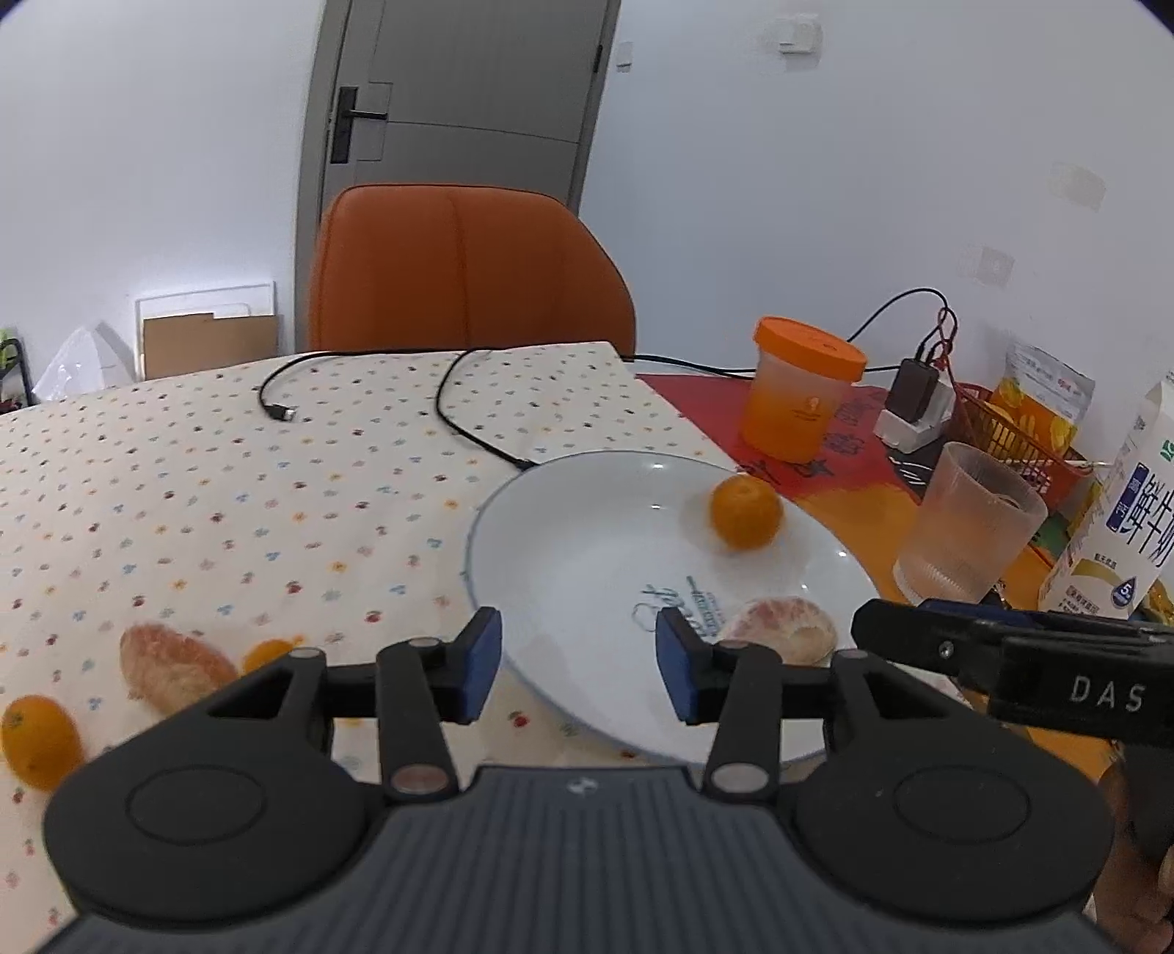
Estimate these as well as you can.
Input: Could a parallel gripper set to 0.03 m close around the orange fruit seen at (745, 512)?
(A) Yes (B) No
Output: B
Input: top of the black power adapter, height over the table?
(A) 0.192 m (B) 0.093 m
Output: B
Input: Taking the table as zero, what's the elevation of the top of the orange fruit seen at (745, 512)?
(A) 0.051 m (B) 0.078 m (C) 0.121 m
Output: A
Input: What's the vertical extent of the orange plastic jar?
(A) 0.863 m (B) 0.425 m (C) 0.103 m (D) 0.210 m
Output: C
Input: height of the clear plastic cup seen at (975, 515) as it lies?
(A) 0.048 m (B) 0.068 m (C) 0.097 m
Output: C
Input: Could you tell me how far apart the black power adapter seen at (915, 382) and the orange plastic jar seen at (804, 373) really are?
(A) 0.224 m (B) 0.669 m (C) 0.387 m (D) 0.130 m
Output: A
